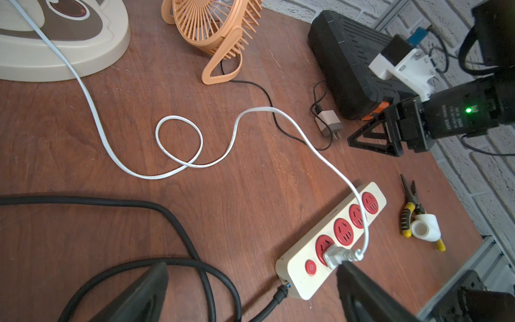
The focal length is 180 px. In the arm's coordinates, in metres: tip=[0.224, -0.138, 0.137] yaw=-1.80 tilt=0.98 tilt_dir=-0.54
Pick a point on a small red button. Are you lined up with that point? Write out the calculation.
Small red button: pixel (310, 267)
Spot straight below the gripper: (207, 261)
Error right in the image ≈ 0.120 m
Error up in the image ≈ -0.008 m
Image right, in the arm's axes = (cos(yaw), sin(yaw)) = (cos(-1.80), sin(-1.80)) = (-0.227, -0.974)
Image up, in the arm's axes = (-sin(yaw), cos(yaw)) = (0.974, -0.227)
Move = error right × image right + error up × image up = 0.120 × (-0.227, -0.974) + (-0.008) × (0.974, -0.227) = (-0.035, -0.115) m
Target = tip + move = (0.224, -0.138) + (-0.035, -0.115) = (0.189, -0.253) m
Distance to move = √((-0.035)² + (-0.115)²) = 0.120 m
Lined up (within 0.02 m)? 0.120 ≥ 0.02, so no
